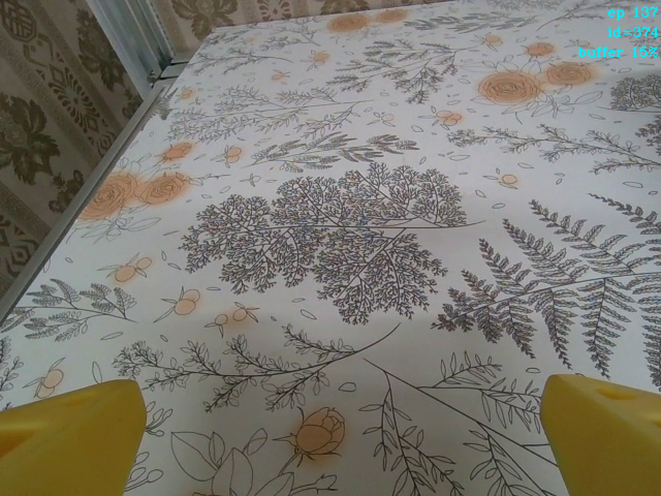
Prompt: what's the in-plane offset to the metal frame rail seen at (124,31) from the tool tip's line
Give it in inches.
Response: 8.4 in left, 3.7 in up

